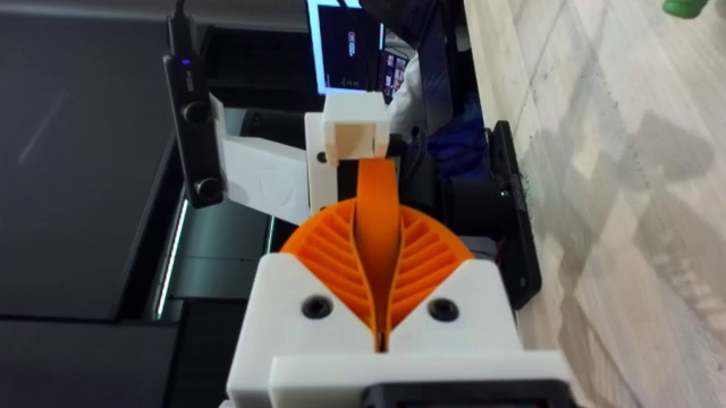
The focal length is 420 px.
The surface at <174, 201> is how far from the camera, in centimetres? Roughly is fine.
The surface at <174, 201> sits 220 cm from the camera.

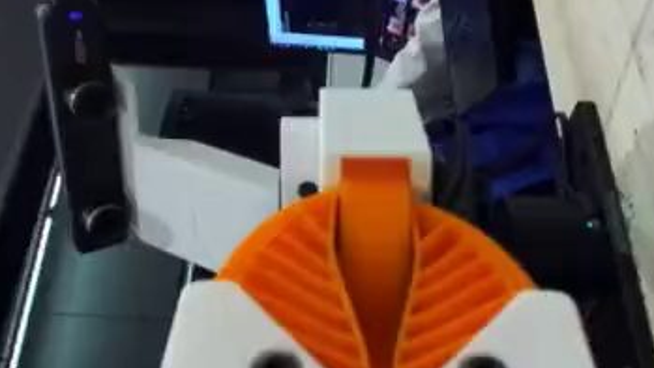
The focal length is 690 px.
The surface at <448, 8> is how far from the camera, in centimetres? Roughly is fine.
The surface at <448, 8> sits 108 cm from the camera.

